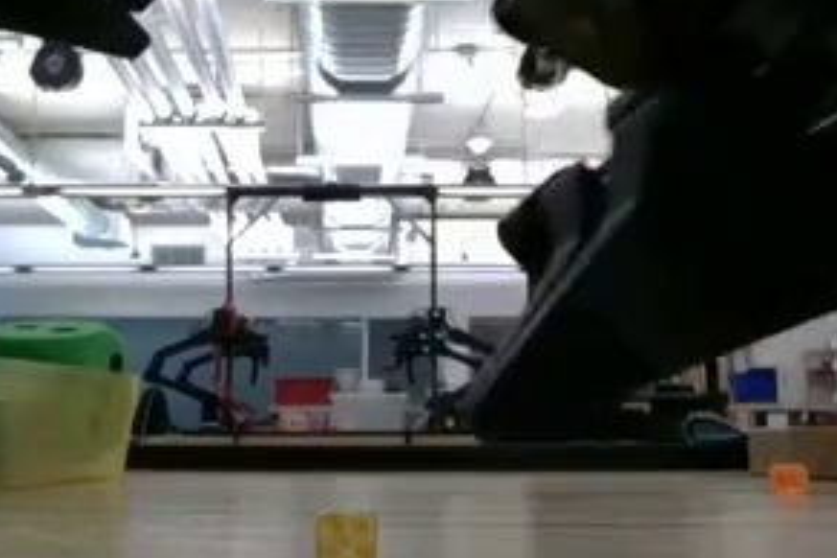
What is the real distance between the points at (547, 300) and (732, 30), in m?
0.072
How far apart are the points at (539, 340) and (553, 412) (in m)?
0.016
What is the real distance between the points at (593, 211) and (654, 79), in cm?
4.2
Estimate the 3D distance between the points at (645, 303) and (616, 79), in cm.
8.0
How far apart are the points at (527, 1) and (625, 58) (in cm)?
3.0
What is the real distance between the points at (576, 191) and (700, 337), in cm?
5.4
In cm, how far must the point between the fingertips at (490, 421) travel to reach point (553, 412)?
1.5
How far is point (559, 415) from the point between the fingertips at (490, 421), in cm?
1.6
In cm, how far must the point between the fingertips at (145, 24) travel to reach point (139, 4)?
2.2
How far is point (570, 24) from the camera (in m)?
0.242
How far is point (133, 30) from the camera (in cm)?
35.4
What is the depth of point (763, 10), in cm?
20.7
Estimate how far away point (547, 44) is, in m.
0.253
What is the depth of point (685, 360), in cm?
20.1
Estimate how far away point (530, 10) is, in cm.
24.5
